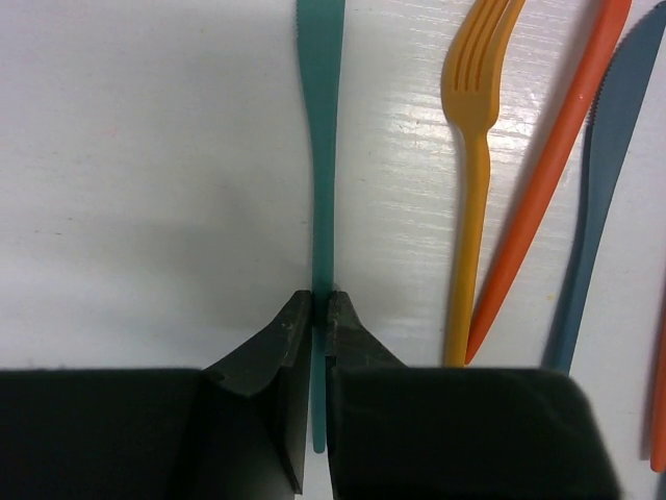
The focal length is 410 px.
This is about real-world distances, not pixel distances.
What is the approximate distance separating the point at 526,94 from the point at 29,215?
0.178 metres

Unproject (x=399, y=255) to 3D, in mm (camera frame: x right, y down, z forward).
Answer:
(23, 0, 147)

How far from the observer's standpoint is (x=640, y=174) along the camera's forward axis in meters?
0.133

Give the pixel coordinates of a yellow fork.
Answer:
(474,157)

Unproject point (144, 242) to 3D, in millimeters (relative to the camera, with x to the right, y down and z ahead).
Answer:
(-71, -5, 149)

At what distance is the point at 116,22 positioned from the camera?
0.125 meters

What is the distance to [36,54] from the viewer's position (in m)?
0.129

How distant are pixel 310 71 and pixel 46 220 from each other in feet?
0.363

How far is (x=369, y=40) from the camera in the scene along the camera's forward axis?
12.4 cm

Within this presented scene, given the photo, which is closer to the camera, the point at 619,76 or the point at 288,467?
the point at 288,467

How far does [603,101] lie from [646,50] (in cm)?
1.7

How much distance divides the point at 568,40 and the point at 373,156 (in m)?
0.068

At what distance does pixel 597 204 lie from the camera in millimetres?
137

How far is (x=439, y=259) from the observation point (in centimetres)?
14.6

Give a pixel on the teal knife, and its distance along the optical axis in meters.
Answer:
(322, 157), 0.134 meters

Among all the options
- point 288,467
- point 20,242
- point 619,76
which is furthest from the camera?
point 20,242

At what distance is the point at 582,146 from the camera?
13.1 centimetres

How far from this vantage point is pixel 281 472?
0.077 m

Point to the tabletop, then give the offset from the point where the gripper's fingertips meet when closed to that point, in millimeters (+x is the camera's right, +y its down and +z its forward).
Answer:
(135,186), offset (-65, -41, -7)

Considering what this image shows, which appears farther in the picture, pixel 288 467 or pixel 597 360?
pixel 597 360
